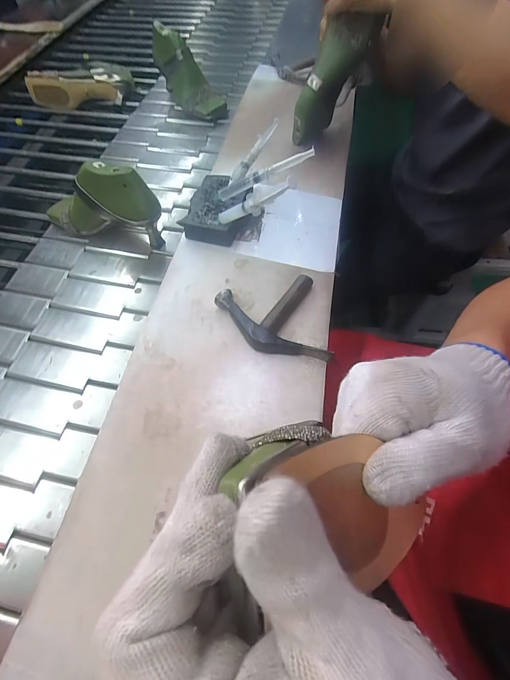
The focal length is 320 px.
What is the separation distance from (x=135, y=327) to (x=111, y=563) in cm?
31.0

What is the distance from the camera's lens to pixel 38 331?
1.684ft

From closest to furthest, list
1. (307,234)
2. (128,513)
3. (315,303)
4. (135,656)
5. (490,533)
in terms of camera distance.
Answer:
1. (135,656)
2. (490,533)
3. (128,513)
4. (315,303)
5. (307,234)

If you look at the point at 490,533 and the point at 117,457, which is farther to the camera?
the point at 117,457

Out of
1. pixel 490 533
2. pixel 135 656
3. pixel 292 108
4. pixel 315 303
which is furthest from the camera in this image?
pixel 292 108

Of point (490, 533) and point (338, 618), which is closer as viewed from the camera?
point (338, 618)

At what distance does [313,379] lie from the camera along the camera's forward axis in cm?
40.6

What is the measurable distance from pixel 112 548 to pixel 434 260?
0.864 meters

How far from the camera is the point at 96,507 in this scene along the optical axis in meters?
0.331

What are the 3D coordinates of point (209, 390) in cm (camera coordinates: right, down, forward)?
(-5.6, 6.2, 40.1)

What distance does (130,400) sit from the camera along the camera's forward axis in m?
0.389

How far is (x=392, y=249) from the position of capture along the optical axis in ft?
2.571

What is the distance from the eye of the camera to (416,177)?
2.415ft

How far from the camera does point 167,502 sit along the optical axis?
0.336 metres

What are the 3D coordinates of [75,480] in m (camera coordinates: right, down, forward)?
(-0.223, 0.174, 0.402)

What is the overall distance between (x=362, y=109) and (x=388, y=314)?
23.86 inches

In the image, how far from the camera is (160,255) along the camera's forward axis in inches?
23.02

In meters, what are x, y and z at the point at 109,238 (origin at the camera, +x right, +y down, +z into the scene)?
(-0.275, -0.192, 0.612)

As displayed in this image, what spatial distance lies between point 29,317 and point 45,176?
1.286 ft

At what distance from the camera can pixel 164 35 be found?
29.31 inches

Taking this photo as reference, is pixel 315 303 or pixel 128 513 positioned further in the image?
pixel 315 303

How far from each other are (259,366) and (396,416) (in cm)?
25.3

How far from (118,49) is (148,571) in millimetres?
1465
